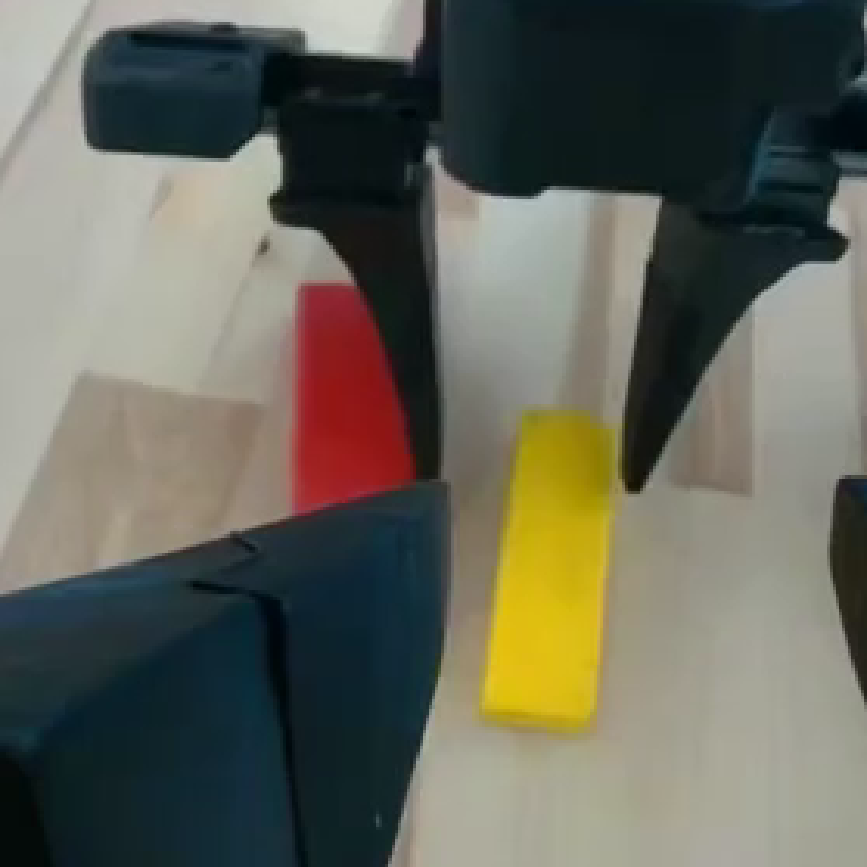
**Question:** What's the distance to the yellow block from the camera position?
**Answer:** Depth: 22.7 cm.

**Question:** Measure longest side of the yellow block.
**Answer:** My estimate is 7.7 cm.

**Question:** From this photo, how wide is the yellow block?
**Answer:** My estimate is 2.4 cm.

